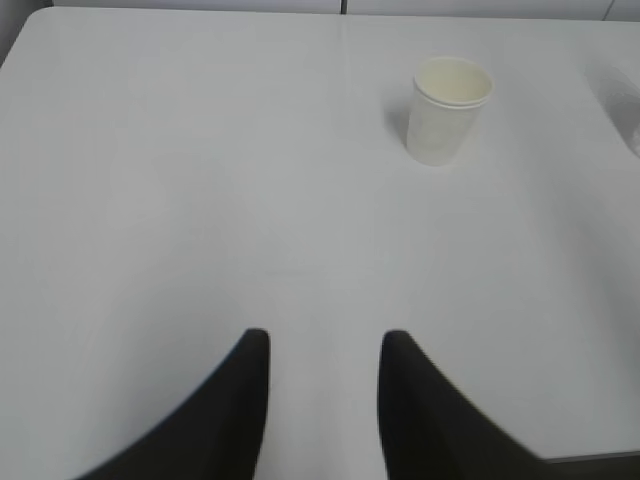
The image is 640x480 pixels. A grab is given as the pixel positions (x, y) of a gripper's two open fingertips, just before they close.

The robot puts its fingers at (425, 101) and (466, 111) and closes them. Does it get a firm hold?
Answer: No

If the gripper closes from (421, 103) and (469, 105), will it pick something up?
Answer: No

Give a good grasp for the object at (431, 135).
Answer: [[399, 93], [493, 117]]

